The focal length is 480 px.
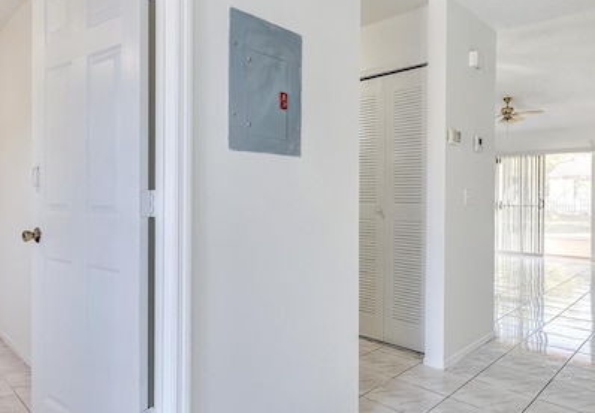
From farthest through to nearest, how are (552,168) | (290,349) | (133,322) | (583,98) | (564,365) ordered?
1. (552,168)
2. (583,98)
3. (564,365)
4. (290,349)
5. (133,322)

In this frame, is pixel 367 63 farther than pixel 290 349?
Yes

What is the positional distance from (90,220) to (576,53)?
181 inches

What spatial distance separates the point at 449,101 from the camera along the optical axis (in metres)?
3.16

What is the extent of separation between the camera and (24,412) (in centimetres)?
254

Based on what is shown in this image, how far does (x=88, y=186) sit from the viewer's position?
1858 mm

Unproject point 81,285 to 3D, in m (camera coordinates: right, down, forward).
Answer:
(-0.85, 0.31, 1.91)

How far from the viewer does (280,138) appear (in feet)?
6.50

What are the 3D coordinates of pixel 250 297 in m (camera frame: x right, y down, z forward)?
(-0.18, 0.35, 1.89)

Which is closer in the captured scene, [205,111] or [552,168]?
[205,111]

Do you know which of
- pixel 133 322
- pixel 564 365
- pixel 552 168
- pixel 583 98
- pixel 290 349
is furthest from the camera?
pixel 552 168

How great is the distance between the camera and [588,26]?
151 inches

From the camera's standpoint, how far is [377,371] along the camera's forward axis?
3111 millimetres

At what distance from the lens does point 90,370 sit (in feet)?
6.15

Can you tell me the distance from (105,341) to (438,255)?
6.99 ft

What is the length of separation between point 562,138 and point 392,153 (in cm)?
630

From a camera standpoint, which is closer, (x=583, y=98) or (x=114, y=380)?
(x=114, y=380)

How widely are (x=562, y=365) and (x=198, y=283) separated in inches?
106

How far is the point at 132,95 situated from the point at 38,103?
72 cm

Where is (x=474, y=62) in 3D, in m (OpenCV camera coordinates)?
(1.25, -1.02, 3.37)

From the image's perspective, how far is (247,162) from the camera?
6.10 ft

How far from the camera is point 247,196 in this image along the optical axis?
6.11ft

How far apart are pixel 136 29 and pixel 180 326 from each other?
1036 mm
